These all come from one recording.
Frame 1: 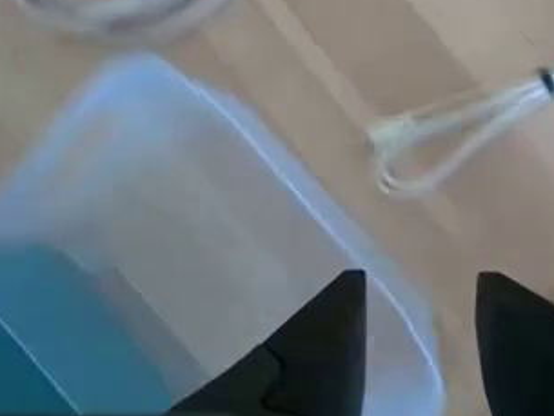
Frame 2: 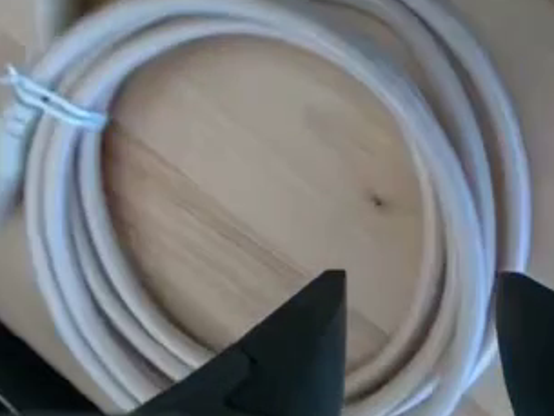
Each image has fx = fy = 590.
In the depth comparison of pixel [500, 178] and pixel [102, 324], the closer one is pixel [500, 178].
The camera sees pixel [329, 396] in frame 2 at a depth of 8 cm.
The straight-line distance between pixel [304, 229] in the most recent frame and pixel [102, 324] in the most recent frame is 7 cm.
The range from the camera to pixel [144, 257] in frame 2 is 19 cm.
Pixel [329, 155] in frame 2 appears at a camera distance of 16 cm.
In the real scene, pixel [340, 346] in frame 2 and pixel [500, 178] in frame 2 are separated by 7 cm, point to point.
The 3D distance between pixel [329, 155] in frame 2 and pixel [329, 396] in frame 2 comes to 8 cm.
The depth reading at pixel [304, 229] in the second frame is 17 cm.
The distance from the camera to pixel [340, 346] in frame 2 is 9 cm.
